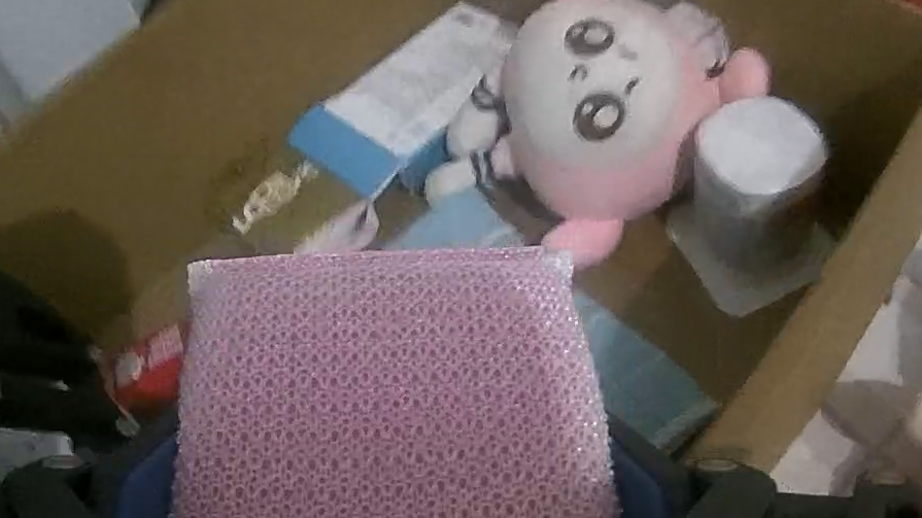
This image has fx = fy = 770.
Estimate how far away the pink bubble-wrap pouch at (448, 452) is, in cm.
11.5
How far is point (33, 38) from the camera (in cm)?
98.4
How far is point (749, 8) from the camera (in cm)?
29.9
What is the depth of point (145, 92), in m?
0.355
